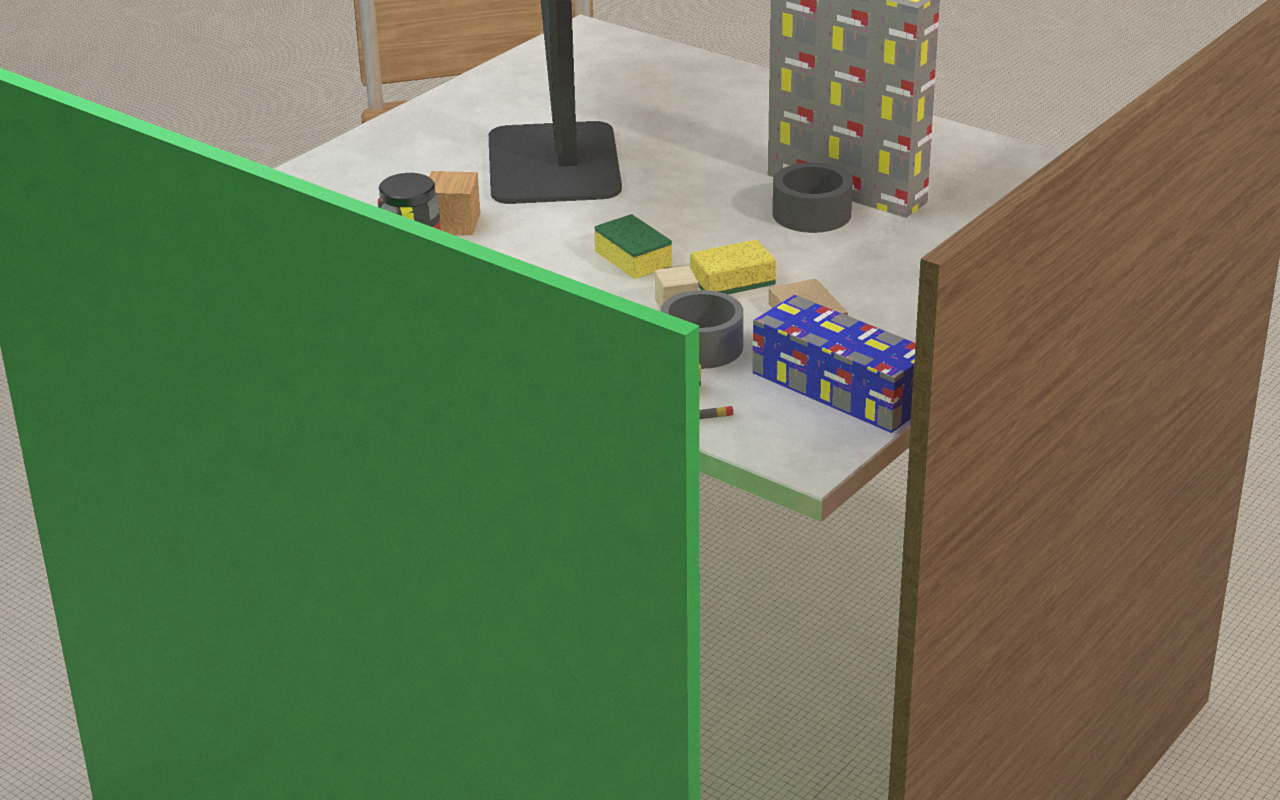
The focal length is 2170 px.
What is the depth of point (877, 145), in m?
2.702
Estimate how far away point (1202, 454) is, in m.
2.761
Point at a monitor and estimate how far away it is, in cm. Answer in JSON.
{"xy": [532, 145], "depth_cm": 289.8}
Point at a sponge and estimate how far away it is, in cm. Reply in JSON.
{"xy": [633, 246], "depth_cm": 259.8}
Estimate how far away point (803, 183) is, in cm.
275.6
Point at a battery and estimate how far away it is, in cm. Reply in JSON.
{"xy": [716, 412], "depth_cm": 233.7}
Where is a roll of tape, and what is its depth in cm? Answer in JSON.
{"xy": [713, 324], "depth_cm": 249.3}
